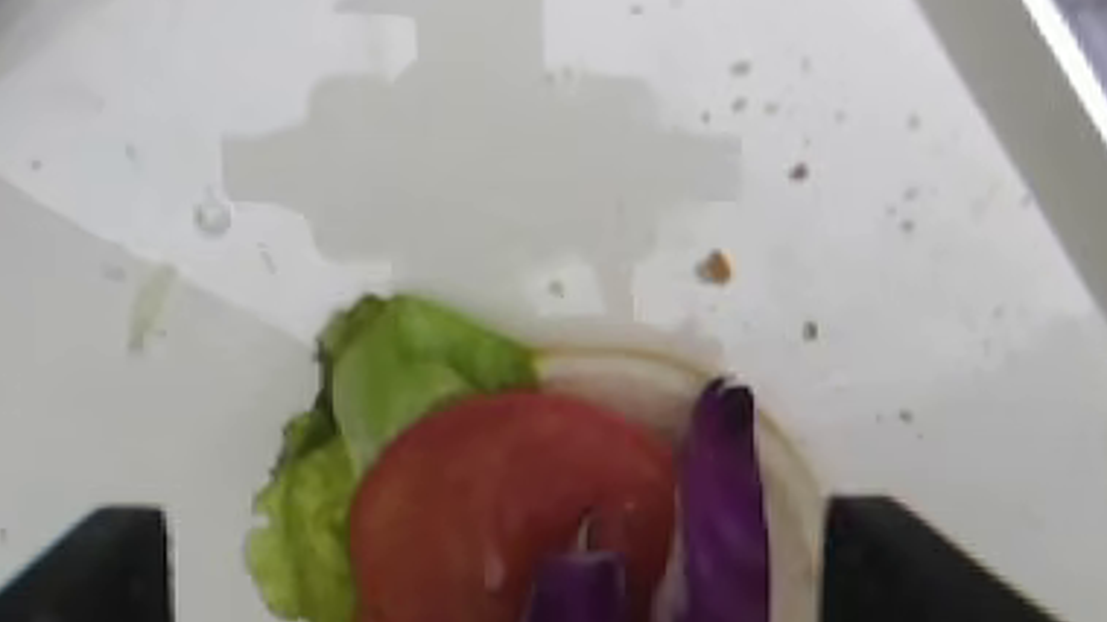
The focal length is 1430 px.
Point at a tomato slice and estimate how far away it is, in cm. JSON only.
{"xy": [489, 489], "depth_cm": 21.7}
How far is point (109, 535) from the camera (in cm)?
10.8
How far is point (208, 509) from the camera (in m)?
0.253
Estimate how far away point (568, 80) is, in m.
0.236
